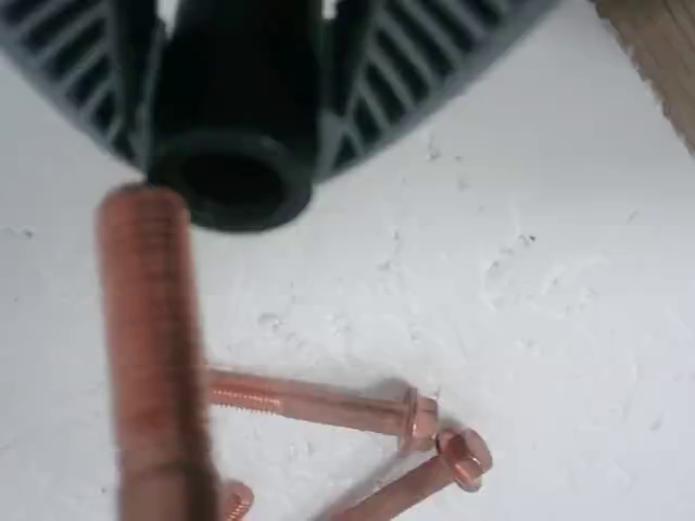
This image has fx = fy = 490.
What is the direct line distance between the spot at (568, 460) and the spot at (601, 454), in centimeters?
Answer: 1.3 cm
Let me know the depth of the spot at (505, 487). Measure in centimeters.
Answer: 19.4 cm
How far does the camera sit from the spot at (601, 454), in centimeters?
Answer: 19.3 cm
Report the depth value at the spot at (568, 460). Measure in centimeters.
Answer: 19.5 cm
